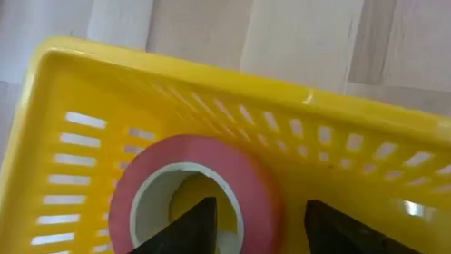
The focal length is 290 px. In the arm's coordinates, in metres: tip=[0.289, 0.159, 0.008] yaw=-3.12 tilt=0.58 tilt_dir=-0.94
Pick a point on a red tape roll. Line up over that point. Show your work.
Red tape roll: at (181, 156)
Where the gripper would land: (262, 211)
Offset right in the picture ≈ -0.022 m
Offset up in the picture ≈ 0.018 m
Picture right, in the arm's axes = (cos(yaw), sin(yaw)) = (cos(-3.12), sin(-3.12)) = (-1.000, -0.022)
Picture up, in the arm's axes = (-sin(yaw), cos(yaw)) = (0.022, -1.000)
Move = offset right · picture right + offset up · picture up = -0.022 · (-1.000, -0.022) + 0.018 · (0.022, -1.000) = (0.022, -0.018) m
New position = tip + move = (0.289, 0.159) + (0.022, -0.018) = (0.311, 0.141) m
Length of the move = √(0.022² + (-0.018)²) = 0.028 m
Lined up before moving (within 0.02 m)? 0.028 ≥ 0.02, so no
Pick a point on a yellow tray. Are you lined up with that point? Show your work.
Yellow tray: at (84, 131)
Where the gripper would land: (262, 211)
Offset right in the picture ≈ -0.047 m
Offset up in the picture ≈ 0.026 m
Picture right, in the arm's axes = (cos(yaw), sin(yaw)) = (cos(-3.12), sin(-3.12)) = (-1.000, -0.022)
Picture up, in the arm's axes = (-sin(yaw), cos(yaw)) = (0.022, -1.000)
Move = offset right · picture right + offset up · picture up = -0.047 · (-1.000, -0.022) + 0.026 · (0.022, -1.000) = (0.048, -0.025) m
New position = tip + move = (0.289, 0.159) + (0.048, -0.025) = (0.337, 0.134) m
Length of the move = √(0.048² + (-0.025)²) = 0.054 m
Lined up (within 0.02 m)? 0.054 ≥ 0.02, so no
